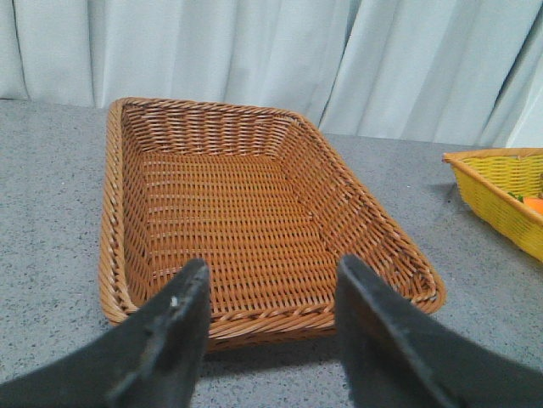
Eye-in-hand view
Input: Next, the distance between the surface at x=64, y=323 and the surface at x=382, y=287. [centimetres]
Output: 27.0 centimeters
Input: Could you estimate how far the surface at x=515, y=291 is from the camera (centimetres)?
Output: 44.4 centimeters
Input: If you measured from the camera, would the surface at x=68, y=20 or the surface at x=64, y=323 be closer?
Output: the surface at x=64, y=323
Input: What is the distance between the camera and the surface at x=479, y=336 (centimetres)?
Output: 37.6 centimeters
